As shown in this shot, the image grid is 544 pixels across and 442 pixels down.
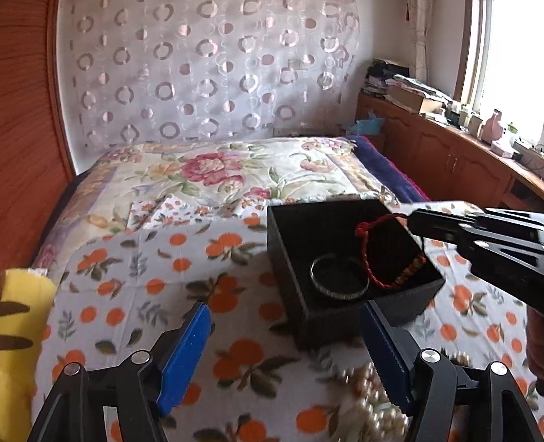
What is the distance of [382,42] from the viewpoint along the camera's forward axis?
68.57 inches

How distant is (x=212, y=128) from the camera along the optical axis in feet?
6.394

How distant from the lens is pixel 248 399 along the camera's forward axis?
6.09 inches

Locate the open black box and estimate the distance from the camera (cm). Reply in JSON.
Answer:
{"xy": [328, 319], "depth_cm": 15.8}

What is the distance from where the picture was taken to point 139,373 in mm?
63

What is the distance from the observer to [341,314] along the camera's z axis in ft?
0.519

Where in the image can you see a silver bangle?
[339, 279]

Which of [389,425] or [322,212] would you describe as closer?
[389,425]

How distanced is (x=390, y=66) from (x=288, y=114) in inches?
38.12

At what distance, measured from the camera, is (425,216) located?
0.165 m

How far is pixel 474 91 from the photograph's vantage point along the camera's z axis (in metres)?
1.335

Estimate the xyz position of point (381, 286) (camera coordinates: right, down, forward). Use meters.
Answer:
(0.104, 0.061, 0.223)

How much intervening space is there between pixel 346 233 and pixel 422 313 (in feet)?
0.398

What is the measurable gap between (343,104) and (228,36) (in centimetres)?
112.6

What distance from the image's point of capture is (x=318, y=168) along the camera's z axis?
110.4cm

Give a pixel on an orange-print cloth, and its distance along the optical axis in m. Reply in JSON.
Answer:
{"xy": [219, 289], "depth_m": 0.239}

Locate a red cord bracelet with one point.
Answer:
(387, 256)

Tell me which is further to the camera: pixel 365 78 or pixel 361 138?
pixel 365 78

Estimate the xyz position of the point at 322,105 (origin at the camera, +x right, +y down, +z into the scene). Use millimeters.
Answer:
(416, -981, 1996)

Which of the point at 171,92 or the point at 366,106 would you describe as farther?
the point at 366,106

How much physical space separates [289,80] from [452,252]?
195.3 cm
